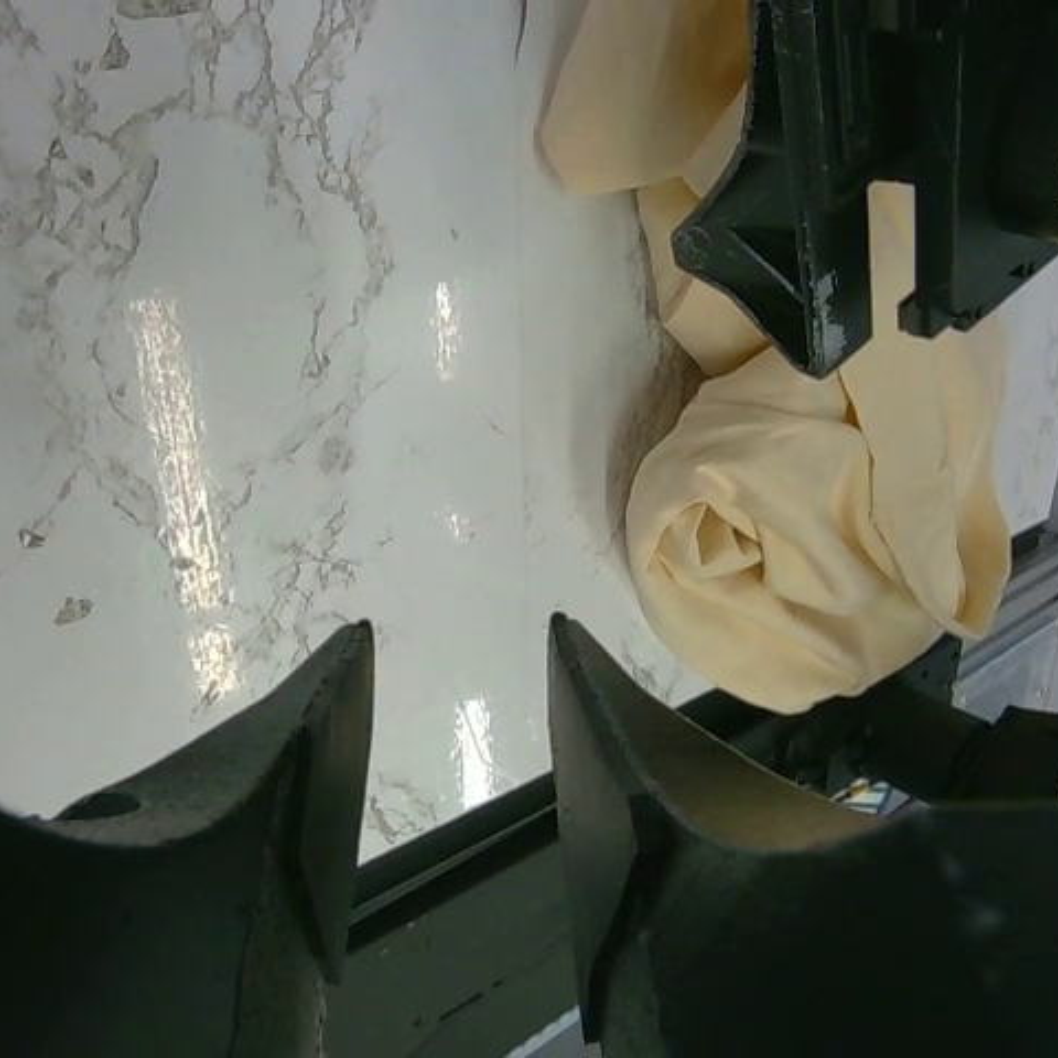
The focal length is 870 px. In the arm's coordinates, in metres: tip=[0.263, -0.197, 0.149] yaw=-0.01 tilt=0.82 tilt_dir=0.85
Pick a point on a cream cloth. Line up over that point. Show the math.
Cream cloth: pixel (807, 552)
Spot straight below the gripper: (191, 486)
Gap right in the image: about 0.234 m
Gap up in the image: about -0.050 m
Image right, in the arm's axes = (cos(yaw), sin(yaw)) = (cos(-0.01), sin(-0.01)) = (1.000, -0.010)
Image up, in the arm's axes = (-sin(yaw), cos(yaw)) = (0.010, 1.000)
Move = gap right * image right + gap up * image up = 0.234 * (1.000, -0.010) + (-0.050) * (0.010, 1.000) = (0.234, -0.052) m
New position = tip + move = (0.263, -0.197) + (0.234, -0.052) = (0.497, -0.249) m
Length of the move = sqrt(0.234^2 + (-0.052)^2) = 0.240 m
Lined up already (within 0.02 m)? 0.240 >= 0.02, so no
